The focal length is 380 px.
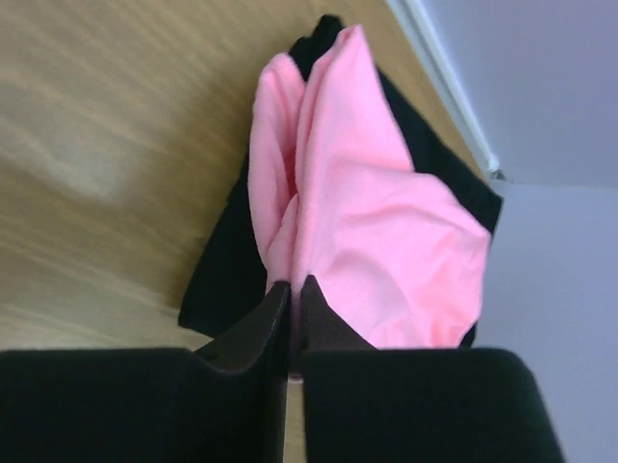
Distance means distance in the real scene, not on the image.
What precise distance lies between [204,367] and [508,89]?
17.35 inches

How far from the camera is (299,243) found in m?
0.153

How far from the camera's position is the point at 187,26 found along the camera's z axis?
210mm

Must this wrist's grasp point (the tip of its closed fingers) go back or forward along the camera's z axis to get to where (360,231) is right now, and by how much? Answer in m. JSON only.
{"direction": "forward", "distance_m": 0.097}

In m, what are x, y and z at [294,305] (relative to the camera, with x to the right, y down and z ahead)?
(-0.005, 0.021, 0.112)

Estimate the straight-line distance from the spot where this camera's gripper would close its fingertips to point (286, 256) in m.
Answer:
0.014

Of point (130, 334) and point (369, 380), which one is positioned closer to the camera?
point (369, 380)

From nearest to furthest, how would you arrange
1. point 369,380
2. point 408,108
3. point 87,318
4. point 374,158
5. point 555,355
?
1. point 369,380
2. point 87,318
3. point 374,158
4. point 408,108
5. point 555,355

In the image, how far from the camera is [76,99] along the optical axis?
7.17 inches

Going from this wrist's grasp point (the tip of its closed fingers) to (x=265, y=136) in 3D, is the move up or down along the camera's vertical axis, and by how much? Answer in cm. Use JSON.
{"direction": "up", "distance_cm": 7.1}

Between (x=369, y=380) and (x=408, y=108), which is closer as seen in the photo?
(x=369, y=380)

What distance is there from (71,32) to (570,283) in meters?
0.499

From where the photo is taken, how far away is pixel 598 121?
1.218ft

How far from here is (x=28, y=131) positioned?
0.566ft

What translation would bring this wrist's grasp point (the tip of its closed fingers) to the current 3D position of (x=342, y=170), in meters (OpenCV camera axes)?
(0.024, -0.058, 0.082)

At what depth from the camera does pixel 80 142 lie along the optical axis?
0.611ft

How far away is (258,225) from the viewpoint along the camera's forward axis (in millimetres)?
190

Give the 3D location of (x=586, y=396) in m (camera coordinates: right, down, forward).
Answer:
(0.271, 0.160, 0.371)

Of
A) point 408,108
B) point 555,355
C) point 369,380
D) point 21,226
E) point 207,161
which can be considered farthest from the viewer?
point 555,355

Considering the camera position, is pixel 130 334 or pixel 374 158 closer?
pixel 130 334

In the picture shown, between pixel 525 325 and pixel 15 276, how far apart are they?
0.468 metres

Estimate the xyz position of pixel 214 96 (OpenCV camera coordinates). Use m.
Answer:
(-0.058, -0.082, 0.228)

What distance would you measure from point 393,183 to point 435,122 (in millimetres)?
155

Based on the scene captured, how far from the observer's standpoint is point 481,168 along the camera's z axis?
0.501m

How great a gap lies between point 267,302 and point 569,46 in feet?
1.175

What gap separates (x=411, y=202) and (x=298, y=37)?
5.51 inches

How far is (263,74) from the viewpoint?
0.212m
